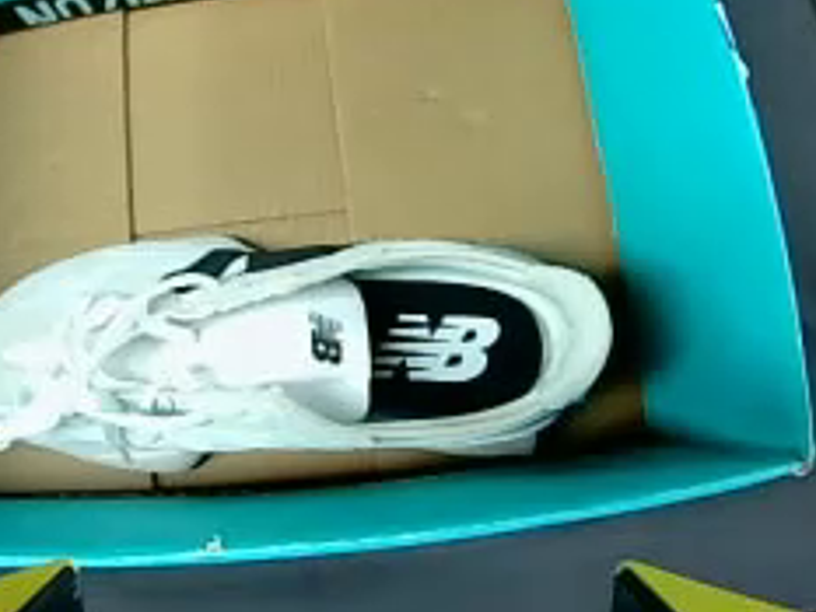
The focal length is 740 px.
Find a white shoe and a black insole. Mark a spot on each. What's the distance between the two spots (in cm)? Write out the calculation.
White shoe: at (152, 354), depth ≈ 28.8 cm
Black insole: at (457, 347), depth ≈ 31.9 cm
Offset in the image plane ≈ 12.6 cm
Depth offset = 31.9 - 28.8 = 3.1 cm
Distance = √(offset in the image plane² + depth offset²) = √(12.6² + 3.1²) = 13.0 cm
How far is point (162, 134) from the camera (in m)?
0.38
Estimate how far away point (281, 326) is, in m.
0.28
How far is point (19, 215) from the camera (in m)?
0.38
